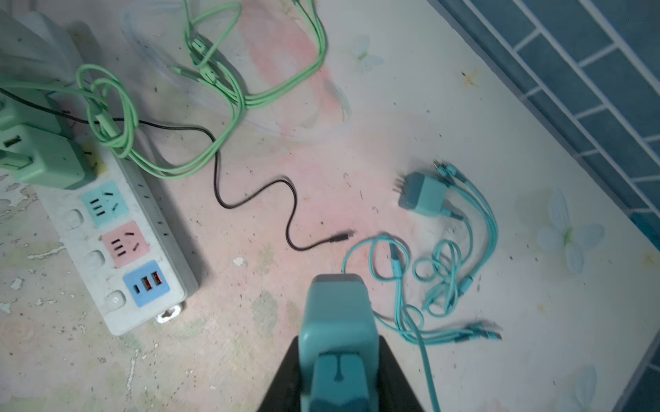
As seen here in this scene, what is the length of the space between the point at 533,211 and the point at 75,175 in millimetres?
527

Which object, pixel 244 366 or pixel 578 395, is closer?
pixel 244 366

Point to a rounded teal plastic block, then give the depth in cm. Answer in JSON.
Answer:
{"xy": [337, 310], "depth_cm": 8.3}

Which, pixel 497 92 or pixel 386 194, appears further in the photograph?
pixel 497 92

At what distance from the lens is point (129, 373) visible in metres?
0.255

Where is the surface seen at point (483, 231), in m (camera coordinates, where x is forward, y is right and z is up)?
(0.316, 0.200, -0.020)

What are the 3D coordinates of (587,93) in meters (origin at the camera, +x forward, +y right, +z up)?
(0.296, 0.321, 0.147)

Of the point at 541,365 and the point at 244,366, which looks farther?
the point at 541,365

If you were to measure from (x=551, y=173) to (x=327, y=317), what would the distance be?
16.19 inches

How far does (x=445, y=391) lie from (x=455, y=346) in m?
0.056

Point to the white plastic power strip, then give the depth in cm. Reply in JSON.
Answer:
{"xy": [143, 210], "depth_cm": 23.3}

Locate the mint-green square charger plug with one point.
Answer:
[43, 160]

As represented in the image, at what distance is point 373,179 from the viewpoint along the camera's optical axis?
0.973 ft

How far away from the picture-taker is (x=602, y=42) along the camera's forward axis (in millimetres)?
253

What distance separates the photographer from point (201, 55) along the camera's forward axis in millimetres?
271

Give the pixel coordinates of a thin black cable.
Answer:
(292,210)

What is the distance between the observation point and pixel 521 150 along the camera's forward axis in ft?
1.070

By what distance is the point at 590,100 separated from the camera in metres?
0.299

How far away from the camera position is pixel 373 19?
301 mm

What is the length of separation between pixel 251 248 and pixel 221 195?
68 millimetres

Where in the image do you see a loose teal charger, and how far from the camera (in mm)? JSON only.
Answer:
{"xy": [425, 196], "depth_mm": 277}

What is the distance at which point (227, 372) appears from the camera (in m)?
0.268
